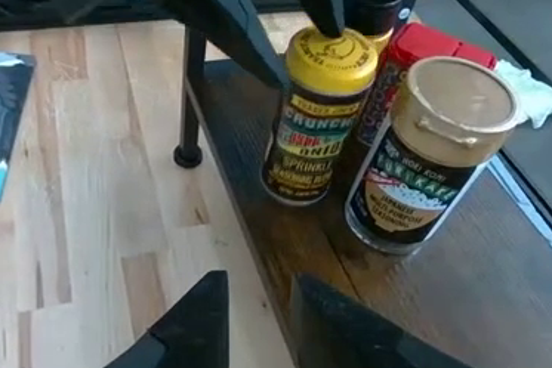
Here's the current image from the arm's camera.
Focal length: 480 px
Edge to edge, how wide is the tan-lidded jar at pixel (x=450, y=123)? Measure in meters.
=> Best guess: 0.055 meters.
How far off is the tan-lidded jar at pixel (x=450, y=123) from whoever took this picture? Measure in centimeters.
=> Estimated at 23.0 centimeters.
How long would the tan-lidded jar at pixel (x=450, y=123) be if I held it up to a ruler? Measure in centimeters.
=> I'd say 12.1 centimeters.
